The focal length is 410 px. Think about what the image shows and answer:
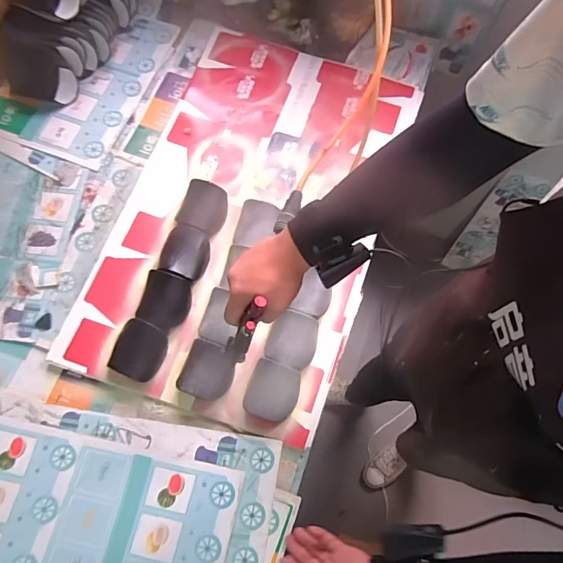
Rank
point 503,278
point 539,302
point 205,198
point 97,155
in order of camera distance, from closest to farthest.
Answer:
point 539,302
point 503,278
point 205,198
point 97,155

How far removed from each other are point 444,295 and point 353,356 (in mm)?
909

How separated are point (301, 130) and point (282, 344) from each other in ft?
1.577

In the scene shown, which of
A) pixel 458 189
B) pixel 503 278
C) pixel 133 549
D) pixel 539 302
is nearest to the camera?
pixel 539 302

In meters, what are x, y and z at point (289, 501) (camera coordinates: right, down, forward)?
(0.015, 0.359, 0.607)

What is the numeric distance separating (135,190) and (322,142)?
1.277ft

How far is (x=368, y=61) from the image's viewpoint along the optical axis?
96.9cm

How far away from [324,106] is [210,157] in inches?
10.65

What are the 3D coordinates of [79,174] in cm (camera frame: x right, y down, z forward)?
(-39.6, -19.8, 87.1)

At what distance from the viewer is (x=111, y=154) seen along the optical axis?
896mm

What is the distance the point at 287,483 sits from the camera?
2.039 ft

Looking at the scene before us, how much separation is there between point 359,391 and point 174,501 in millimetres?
810

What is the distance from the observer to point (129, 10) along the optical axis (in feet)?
3.356

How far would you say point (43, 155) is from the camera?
35.18 inches

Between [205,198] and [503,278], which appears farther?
[205,198]

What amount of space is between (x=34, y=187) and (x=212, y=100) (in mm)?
399

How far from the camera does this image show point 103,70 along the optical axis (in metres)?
0.981

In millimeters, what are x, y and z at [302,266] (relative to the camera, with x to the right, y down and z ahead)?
(28, -12, 494)

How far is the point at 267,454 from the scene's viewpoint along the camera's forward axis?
0.631 m

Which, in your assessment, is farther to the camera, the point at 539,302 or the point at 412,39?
the point at 412,39

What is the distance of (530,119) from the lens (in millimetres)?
316

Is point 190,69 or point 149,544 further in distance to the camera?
point 190,69

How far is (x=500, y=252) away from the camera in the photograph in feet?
1.181
